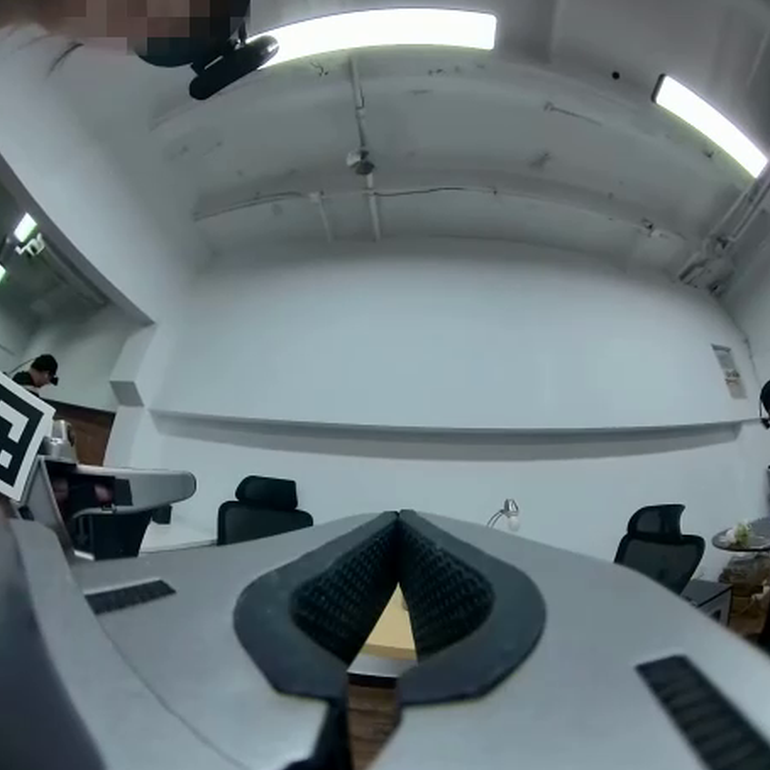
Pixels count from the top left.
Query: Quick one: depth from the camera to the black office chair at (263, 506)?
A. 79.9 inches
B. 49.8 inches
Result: B. 49.8 inches
